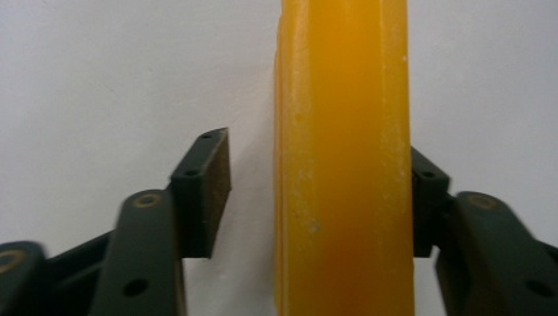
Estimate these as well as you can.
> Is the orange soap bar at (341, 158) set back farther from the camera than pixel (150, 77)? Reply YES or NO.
NO
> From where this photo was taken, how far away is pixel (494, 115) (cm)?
13.8 cm
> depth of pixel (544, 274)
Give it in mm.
53 mm
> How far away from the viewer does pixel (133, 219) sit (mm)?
67 mm
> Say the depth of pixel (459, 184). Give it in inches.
5.3 in
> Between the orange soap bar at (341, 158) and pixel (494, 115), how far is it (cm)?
12.0 cm
